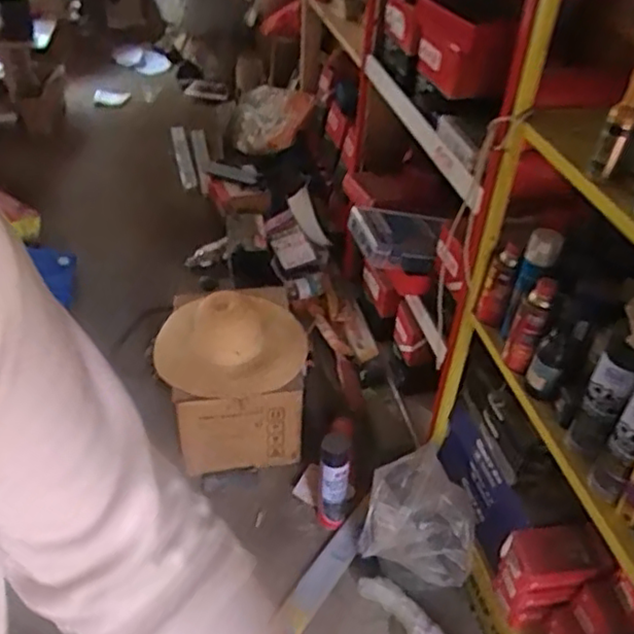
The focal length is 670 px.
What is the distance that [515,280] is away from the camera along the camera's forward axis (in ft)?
3.874

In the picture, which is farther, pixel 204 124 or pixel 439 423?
pixel 204 124

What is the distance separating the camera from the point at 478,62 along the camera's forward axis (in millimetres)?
1167

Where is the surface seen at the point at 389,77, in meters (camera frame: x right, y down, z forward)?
(0.168, -0.555, 1.556)

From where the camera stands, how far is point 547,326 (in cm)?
108.8

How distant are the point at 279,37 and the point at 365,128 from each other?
1.186 metres

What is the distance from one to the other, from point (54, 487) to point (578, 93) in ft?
3.484

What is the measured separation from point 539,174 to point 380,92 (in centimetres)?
58.7

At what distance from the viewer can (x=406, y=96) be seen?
1.485 m

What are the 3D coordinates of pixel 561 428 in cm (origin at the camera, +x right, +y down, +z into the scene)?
(39.0, 17.8, 107.0)

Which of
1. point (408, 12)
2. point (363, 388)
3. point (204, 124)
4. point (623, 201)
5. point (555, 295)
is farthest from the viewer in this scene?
point (204, 124)

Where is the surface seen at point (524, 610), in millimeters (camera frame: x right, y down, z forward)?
(381, 539, 1230)

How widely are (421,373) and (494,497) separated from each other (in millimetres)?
507

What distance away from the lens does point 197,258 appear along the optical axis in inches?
90.74

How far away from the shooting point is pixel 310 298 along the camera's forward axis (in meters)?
2.051

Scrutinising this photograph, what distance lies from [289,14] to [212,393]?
1642mm

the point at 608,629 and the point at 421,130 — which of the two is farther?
the point at 421,130

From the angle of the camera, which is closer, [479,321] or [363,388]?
[479,321]

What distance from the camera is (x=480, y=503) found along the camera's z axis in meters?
1.401

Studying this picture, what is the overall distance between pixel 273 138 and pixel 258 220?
0.453m

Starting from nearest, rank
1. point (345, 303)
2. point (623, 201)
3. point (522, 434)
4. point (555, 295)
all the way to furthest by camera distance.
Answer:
point (623, 201) → point (555, 295) → point (522, 434) → point (345, 303)

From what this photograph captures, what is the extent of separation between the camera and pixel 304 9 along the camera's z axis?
7.579 ft

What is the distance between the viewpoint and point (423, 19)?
4.299ft
